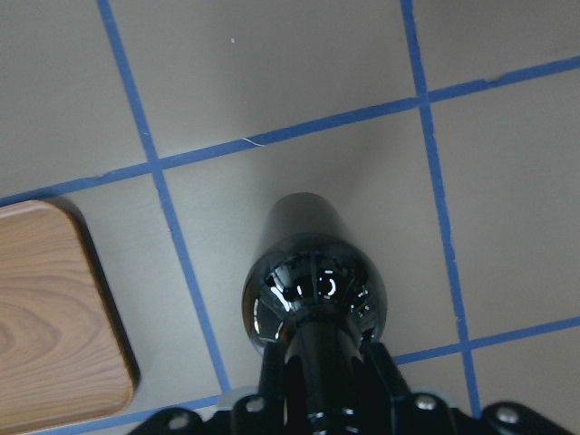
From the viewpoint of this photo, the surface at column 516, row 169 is 39 centimeters away.
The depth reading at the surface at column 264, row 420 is 11 centimeters.
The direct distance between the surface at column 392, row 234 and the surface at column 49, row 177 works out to 33 centimeters.
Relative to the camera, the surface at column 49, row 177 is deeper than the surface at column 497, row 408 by 29 centimeters.
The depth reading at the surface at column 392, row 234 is 41 centimeters.
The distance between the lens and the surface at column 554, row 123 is 38 centimeters.
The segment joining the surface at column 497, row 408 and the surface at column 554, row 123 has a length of 35 centimeters.
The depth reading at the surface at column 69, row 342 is 44 centimeters.
